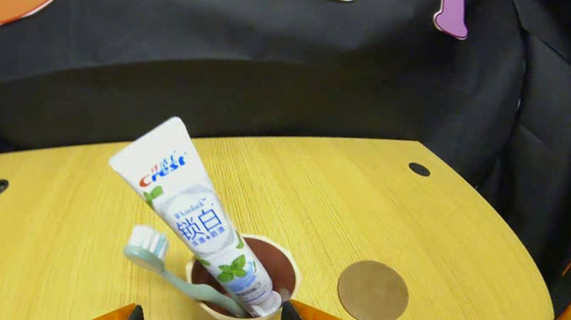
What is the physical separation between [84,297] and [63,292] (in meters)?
0.025

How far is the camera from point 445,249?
301 millimetres

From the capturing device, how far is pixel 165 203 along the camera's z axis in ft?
0.413

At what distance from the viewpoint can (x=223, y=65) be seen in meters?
0.430

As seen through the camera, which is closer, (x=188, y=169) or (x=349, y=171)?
(x=188, y=169)

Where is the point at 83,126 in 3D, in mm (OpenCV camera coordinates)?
(-350, -83, 389)

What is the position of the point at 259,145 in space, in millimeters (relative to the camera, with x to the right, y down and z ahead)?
(-44, -30, 472)

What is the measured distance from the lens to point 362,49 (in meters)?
0.492

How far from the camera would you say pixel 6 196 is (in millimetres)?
240

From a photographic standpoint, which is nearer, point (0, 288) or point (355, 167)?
point (0, 288)

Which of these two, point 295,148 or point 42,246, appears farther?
point 295,148

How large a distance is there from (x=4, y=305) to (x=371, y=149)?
0.627 meters

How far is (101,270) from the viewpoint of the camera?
0.629 feet

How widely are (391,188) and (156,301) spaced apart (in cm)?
36.7

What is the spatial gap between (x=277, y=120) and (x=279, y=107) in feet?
0.095

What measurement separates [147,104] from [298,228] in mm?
339

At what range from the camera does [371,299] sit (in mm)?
221

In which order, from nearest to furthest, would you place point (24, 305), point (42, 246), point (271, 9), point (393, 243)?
1. point (24, 305)
2. point (42, 246)
3. point (393, 243)
4. point (271, 9)

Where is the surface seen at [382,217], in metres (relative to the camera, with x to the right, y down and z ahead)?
(0.132, 0.080, 0.340)

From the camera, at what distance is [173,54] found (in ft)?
1.289

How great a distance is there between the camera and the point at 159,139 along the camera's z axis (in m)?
0.125

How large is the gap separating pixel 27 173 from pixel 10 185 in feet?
0.132

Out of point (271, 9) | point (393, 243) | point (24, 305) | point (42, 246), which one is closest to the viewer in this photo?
point (24, 305)
